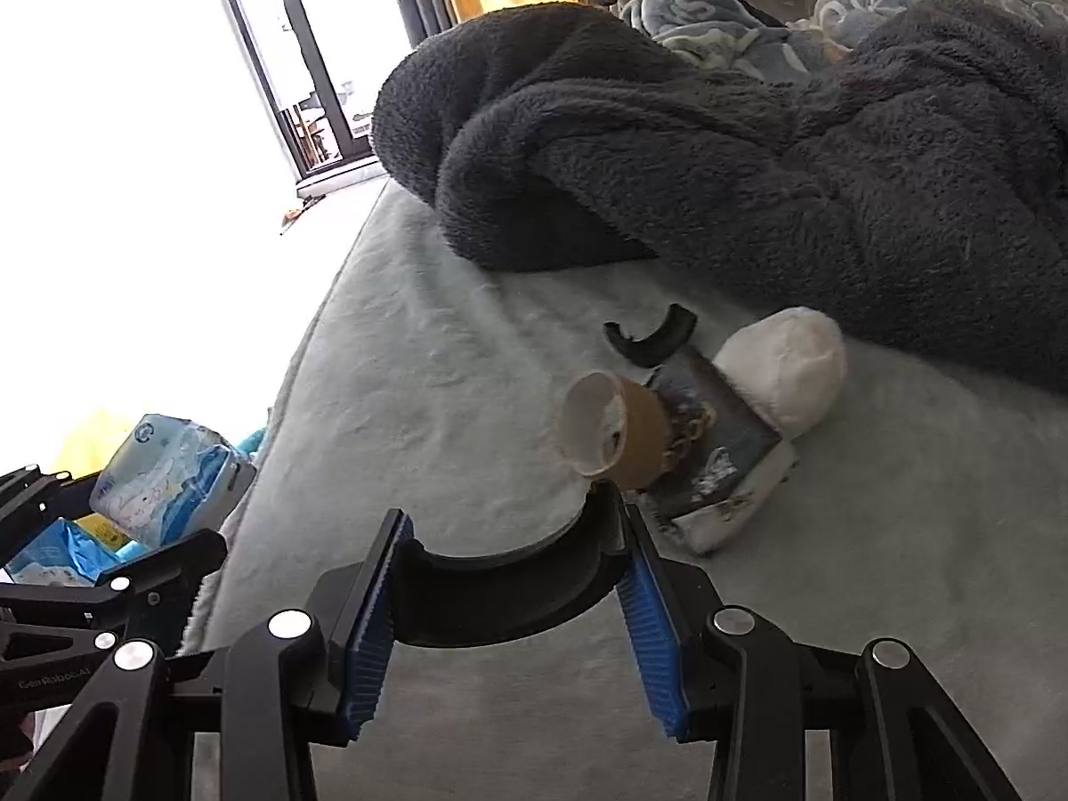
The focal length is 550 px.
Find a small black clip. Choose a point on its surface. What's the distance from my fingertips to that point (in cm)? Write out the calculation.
Where the fingertips would meet: at (514, 528), depth ≈ 12.9 cm
Small black clip: at (651, 338), depth ≈ 28.4 cm
Forward = object depth - fingertip depth = 28.4 - 12.9 = 15.5 cm
Right of the fingertips ≈ 7.4 cm
Down from the fingertips ≈ -5.7 cm
Distance = √(forward² + right² + down²) = √(15.5² + 7.4² + (-5.7)²) = 18.1 cm
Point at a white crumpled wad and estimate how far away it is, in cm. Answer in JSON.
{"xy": [789, 369], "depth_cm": 19.2}
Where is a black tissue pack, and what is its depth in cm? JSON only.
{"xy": [709, 463], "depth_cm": 18.2}
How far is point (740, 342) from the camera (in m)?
0.230
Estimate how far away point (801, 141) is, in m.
0.293
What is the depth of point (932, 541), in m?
0.157
